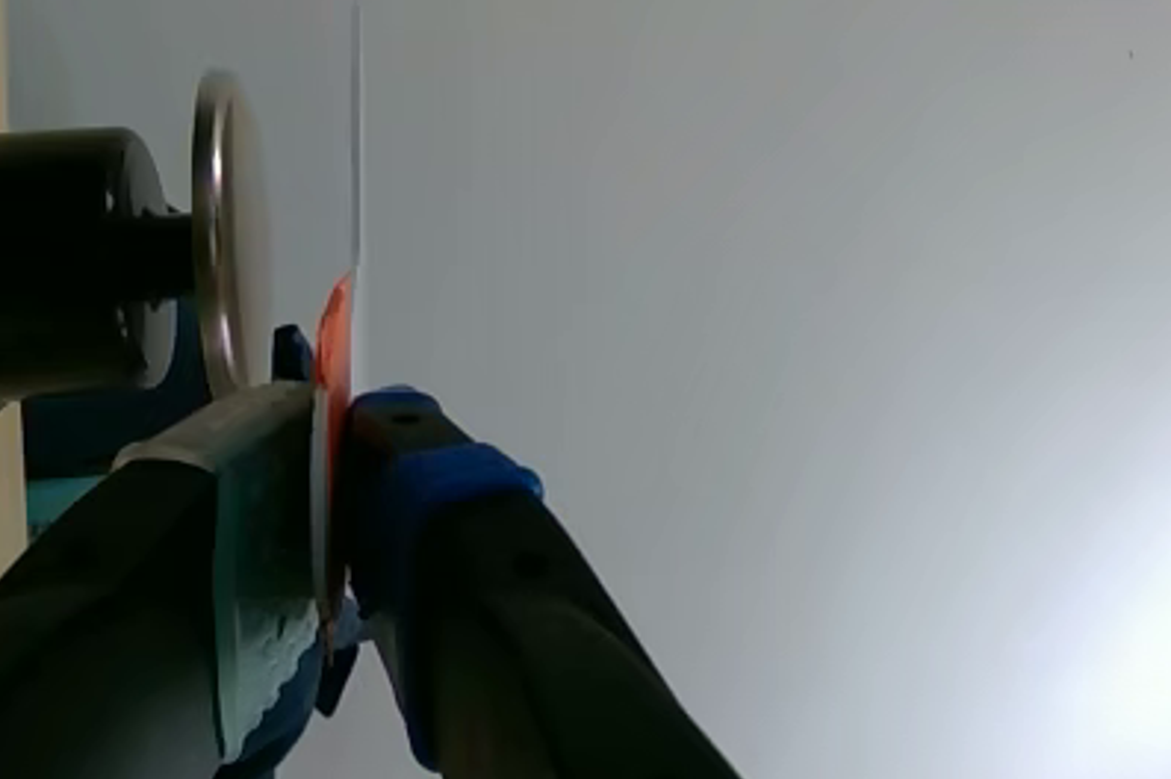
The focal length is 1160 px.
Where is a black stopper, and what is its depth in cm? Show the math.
Position in the image: (51, 237)
Opposite edges: (54, 134), (54, 390)
Span in the image = 390 - 134 = 256 px
Physical span ≈ 3.3 cm
Depth = focal length · physical span / span in the image = 1160 · 3.3 / 256 = 15.0 cm
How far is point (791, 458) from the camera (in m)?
1.217
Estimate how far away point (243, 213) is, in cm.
15.1
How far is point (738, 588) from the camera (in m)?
1.335
